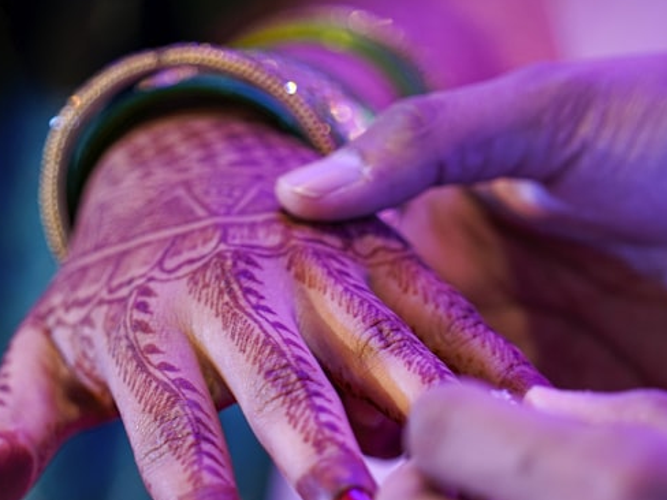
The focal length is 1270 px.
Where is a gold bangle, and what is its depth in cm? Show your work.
Location: (224, 79)
Edges: (44, 145), (325, 77)
Size in pixels = √((325 - 44)² + (145 - 77)²) = 289 px
True size ≈ 6.5 cm
Depth = focal length × true size / size in pixels = 1270 × 6.5 / 289 = 28.6 cm
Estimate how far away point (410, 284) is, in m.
0.255
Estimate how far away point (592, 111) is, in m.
0.284
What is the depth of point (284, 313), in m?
0.245
